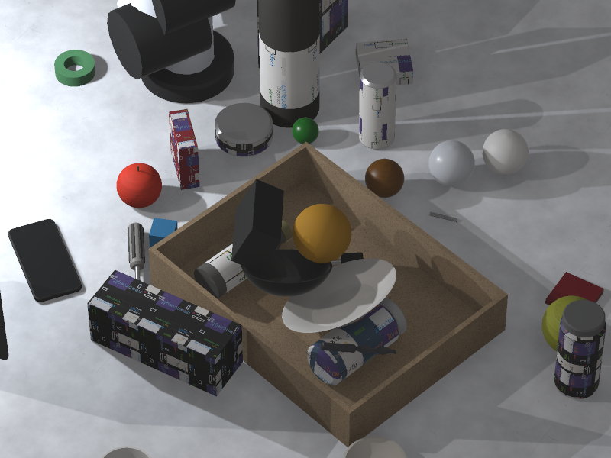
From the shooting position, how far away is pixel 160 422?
11.746 feet

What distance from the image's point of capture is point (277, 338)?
3675mm

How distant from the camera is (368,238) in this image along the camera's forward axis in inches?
149.57

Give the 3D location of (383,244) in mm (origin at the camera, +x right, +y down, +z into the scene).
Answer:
(111, 22, 3791)

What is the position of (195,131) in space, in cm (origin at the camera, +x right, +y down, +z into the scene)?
(-16.2, -14.4, 394.8)

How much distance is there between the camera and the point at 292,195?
12.653 feet

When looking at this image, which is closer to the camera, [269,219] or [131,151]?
[269,219]

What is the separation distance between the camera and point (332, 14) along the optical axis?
4.033 meters

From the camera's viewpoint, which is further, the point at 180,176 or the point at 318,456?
the point at 180,176

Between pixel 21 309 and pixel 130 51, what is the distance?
1.437 feet

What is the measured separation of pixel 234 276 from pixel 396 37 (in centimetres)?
57.4

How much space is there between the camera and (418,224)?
12.535 ft

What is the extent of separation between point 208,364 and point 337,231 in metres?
0.261

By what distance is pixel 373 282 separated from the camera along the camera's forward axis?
3.666m

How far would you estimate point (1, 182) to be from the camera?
3.879 meters

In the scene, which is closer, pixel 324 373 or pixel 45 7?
pixel 324 373

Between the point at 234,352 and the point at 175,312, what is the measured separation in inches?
3.81
